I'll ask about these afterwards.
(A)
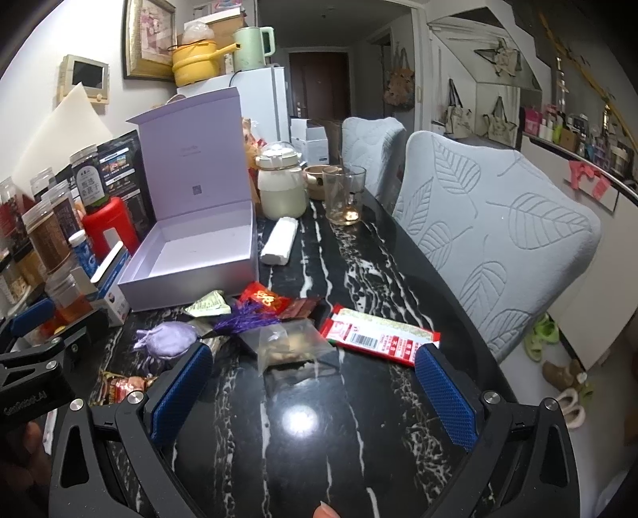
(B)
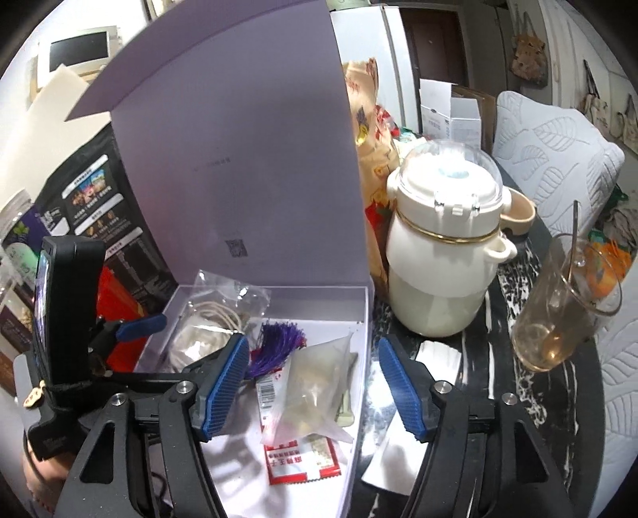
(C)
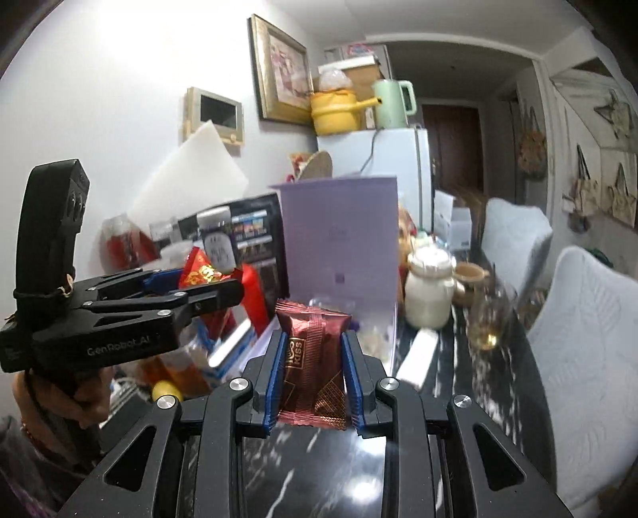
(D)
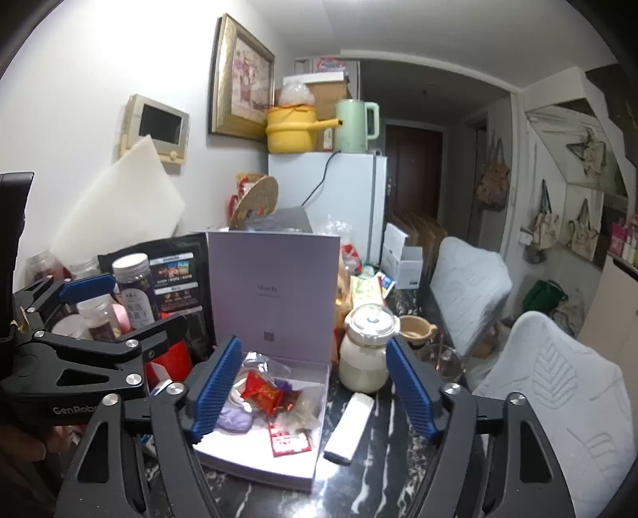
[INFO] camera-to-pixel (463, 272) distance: 67 centimetres.
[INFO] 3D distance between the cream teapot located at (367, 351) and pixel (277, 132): 91 centimetres.
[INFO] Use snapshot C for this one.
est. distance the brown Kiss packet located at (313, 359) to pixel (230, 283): 8 centimetres.
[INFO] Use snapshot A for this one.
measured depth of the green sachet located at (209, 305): 28 centimetres.
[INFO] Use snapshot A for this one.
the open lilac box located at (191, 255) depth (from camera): 43 centimetres.
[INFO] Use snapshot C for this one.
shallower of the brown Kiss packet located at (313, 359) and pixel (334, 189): The brown Kiss packet located at (313, 359).
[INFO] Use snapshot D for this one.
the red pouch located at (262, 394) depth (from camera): 34 centimetres.
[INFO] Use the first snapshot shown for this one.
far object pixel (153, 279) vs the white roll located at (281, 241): The white roll located at (281, 241).
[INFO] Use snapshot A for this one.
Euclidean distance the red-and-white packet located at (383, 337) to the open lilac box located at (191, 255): 37 centimetres.
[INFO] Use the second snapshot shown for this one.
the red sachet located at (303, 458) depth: 15 centimetres.
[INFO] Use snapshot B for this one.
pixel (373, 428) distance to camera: 17 centimetres.
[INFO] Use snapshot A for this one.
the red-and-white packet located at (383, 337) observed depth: 26 centimetres.
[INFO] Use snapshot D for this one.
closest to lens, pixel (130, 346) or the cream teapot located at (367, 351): Pixel (130, 346).
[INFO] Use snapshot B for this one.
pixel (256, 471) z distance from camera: 15 centimetres.
